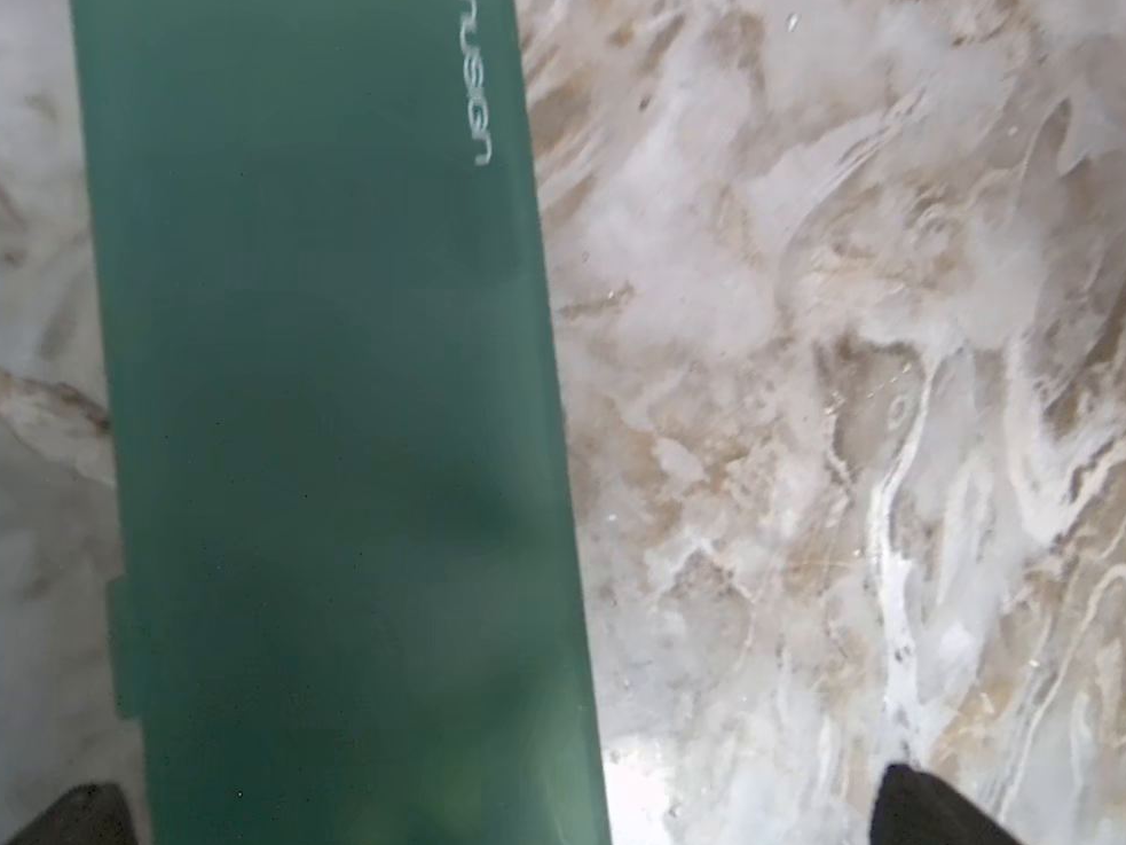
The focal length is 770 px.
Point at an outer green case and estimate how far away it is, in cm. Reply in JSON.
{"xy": [353, 685], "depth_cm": 11.3}
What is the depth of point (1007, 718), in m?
0.20
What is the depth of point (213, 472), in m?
0.11
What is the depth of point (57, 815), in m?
0.08
